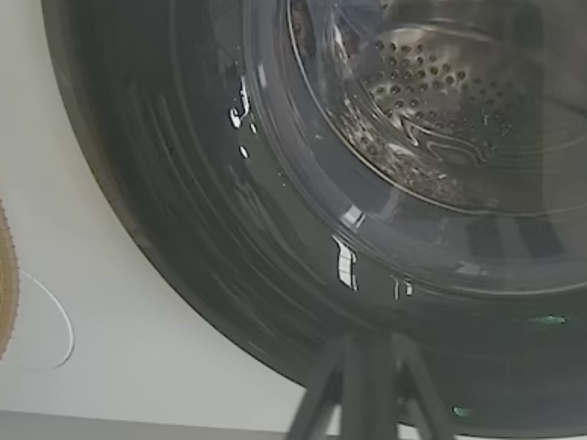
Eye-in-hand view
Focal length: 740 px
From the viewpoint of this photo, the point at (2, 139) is 18.8 in away.
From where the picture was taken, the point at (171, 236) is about 16.6 in away.
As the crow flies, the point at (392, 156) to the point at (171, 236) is 5.3 in.
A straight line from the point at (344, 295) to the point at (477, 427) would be 4.6 in long.
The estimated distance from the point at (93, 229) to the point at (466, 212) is 9.5 in.
